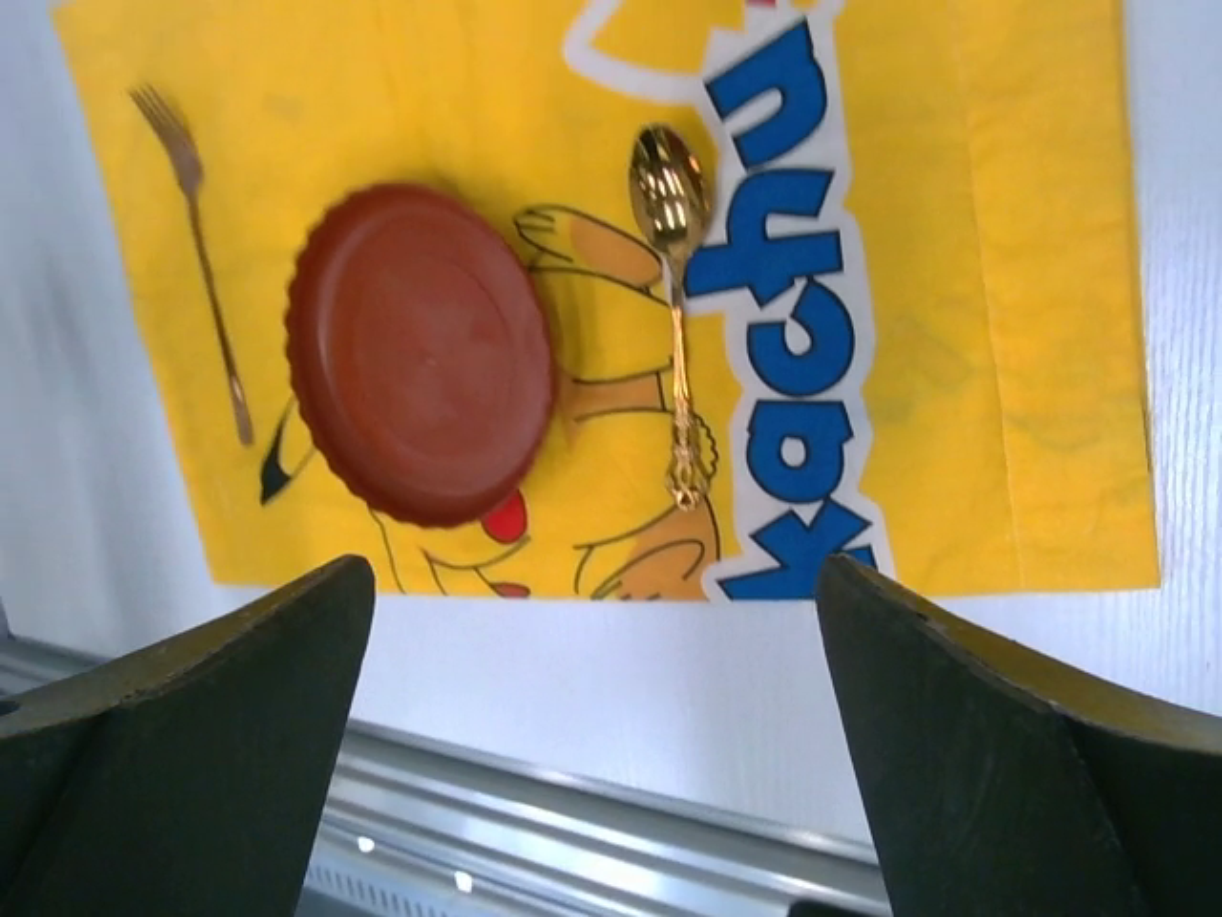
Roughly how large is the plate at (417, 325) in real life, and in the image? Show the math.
Physical size ~ 17.1 cm
Opposite edges: (420, 186), (420, 524)
Size in pixels = 524 - 186 = 338 px
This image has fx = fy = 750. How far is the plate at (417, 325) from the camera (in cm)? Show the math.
Depth = focal length * physical size / size in pixels = 750 * 17.1 / 338 = 37.9 cm
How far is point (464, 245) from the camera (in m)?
0.360
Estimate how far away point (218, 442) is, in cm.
49.0
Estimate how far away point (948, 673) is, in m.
0.094
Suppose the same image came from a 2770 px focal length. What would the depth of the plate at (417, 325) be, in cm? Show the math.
Depth = focal length * physical size / size in pixels = 2770 * 17.1 / 338 = 140.1 cm
